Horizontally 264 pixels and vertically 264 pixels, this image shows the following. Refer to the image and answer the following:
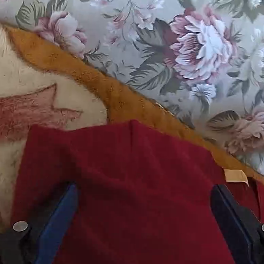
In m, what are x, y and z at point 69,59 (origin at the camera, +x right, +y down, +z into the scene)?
(-0.062, -0.071, 0.191)

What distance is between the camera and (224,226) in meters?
0.09

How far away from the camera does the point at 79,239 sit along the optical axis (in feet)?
0.34

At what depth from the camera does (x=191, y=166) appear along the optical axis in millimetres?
178

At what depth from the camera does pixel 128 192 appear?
0.13 m

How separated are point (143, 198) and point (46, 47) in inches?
6.35

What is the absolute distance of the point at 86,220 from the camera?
0.11 m

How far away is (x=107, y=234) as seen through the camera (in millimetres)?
111

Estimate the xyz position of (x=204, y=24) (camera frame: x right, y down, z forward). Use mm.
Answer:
(75, -114, 192)

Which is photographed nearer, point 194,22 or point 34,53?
point 34,53

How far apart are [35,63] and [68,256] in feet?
0.50

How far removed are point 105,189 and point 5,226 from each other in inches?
2.50

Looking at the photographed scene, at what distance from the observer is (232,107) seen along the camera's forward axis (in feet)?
0.80

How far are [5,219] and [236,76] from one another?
25.8cm

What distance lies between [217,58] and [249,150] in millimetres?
159

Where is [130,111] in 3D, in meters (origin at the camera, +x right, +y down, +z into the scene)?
(-0.002, -0.020, 0.205)

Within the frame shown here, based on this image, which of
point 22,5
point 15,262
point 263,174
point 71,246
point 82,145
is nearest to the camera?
point 15,262

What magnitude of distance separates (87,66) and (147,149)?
0.350ft

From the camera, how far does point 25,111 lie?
13.5cm

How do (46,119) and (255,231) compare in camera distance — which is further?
(46,119)

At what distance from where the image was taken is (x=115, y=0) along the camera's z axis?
17.6cm

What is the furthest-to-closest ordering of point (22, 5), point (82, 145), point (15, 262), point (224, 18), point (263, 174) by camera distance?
point (263, 174)
point (224, 18)
point (22, 5)
point (82, 145)
point (15, 262)

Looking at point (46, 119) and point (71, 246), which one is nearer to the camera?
point (71, 246)
